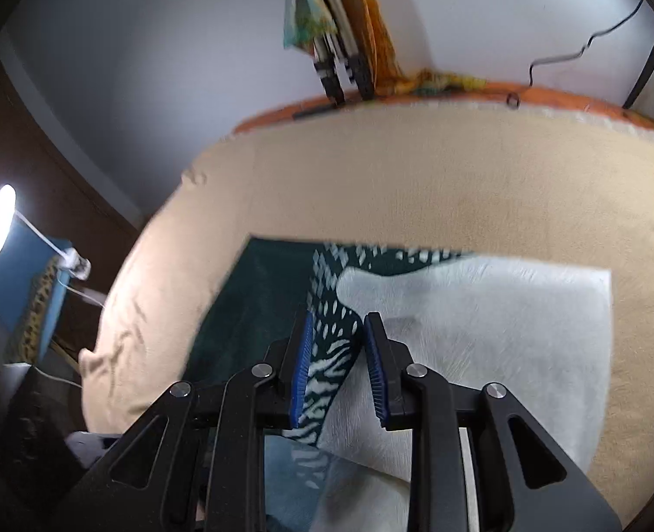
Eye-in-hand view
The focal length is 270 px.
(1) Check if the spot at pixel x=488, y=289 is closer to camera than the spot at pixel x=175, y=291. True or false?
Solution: True
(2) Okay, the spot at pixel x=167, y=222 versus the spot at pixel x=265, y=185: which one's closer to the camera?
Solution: spot at pixel x=265, y=185
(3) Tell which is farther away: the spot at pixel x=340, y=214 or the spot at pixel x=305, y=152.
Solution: spot at pixel x=305, y=152
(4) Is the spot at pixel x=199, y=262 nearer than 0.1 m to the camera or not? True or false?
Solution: False
